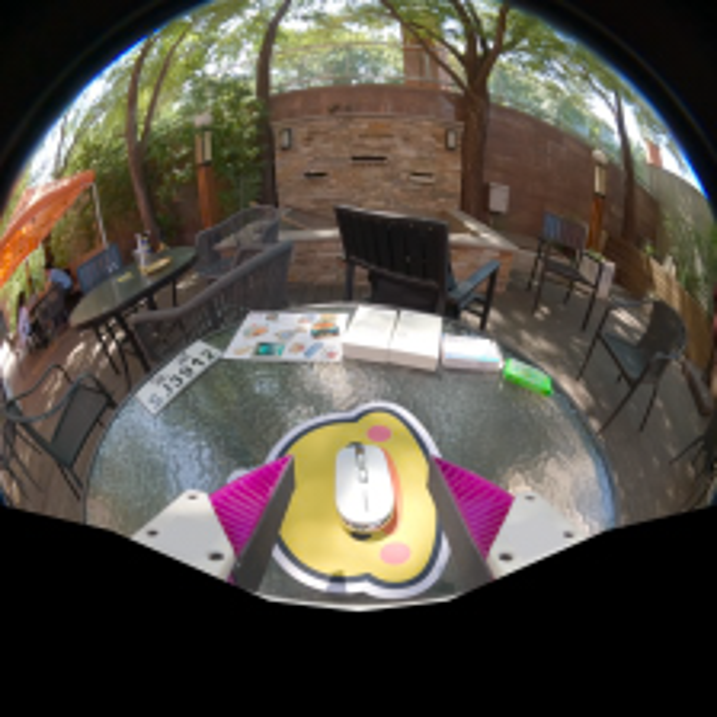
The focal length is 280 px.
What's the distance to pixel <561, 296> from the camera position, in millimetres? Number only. 2396
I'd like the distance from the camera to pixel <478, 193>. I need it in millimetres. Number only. 3242
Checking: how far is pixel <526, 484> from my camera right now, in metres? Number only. 0.260
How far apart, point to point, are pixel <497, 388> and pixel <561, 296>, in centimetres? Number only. 291.7
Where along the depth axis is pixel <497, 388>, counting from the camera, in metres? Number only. 0.390
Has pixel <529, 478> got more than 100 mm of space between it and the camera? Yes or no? Yes.
